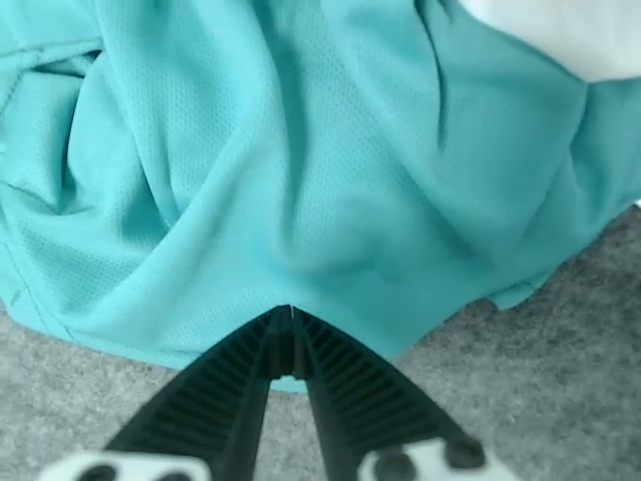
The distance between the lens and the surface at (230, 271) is 12.6 cm.
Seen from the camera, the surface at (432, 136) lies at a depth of 10.8 cm.
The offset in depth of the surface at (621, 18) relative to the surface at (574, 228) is -2.1 cm.
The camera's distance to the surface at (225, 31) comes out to 10.9 cm.
